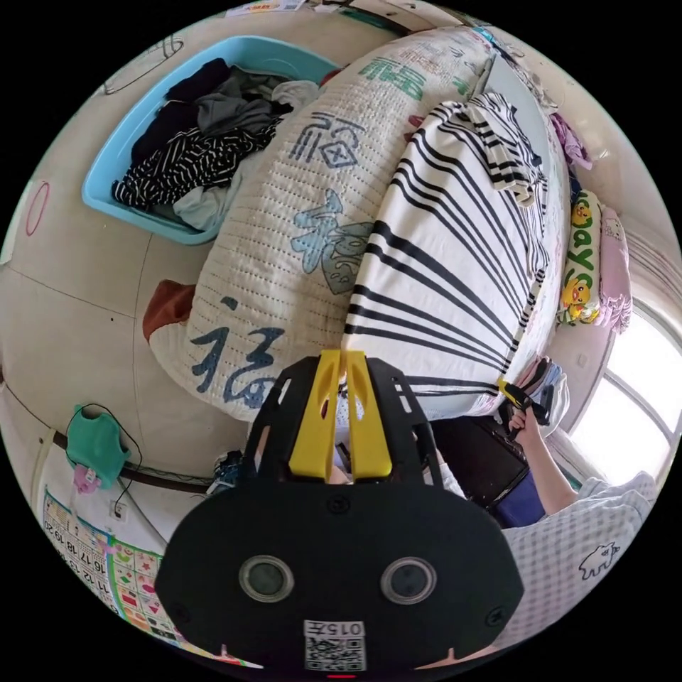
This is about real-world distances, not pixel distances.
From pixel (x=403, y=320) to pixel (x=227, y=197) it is 17.0 inches.
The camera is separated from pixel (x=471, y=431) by 43.7 inches.
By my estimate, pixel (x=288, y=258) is 6.0 inches from the camera.
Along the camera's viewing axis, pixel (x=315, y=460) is 2.5 inches out.
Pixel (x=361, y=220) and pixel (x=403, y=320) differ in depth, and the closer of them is pixel (x=361, y=220).
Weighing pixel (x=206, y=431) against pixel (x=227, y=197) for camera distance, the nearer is pixel (x=227, y=197).
